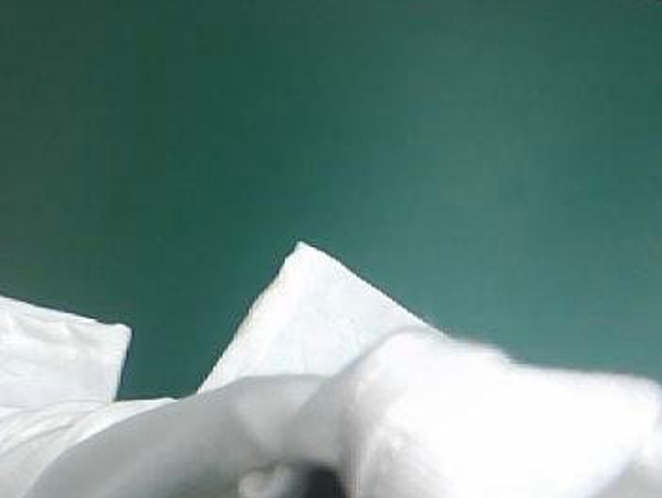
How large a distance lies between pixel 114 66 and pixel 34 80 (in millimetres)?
43

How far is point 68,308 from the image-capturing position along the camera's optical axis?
46.1 cm

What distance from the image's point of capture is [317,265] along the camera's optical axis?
1.466 ft

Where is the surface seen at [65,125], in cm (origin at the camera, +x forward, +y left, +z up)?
(50.4, 14.0, 6.5)

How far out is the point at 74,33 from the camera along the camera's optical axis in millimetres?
530

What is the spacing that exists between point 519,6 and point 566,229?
13.9cm

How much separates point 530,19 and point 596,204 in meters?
0.118

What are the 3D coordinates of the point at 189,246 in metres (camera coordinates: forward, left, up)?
(0.471, 0.071, 0.001)

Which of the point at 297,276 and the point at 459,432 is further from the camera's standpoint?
the point at 297,276

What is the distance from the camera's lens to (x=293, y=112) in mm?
498

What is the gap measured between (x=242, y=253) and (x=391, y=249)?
0.074m

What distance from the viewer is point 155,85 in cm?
51.1

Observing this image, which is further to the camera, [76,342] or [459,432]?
[76,342]

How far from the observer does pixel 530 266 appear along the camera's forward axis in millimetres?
450

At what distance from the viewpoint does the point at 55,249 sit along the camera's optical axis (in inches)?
18.73

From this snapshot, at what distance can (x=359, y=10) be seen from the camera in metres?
0.524

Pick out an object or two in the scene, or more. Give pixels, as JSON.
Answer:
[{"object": "cloth", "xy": [472, 461]}]
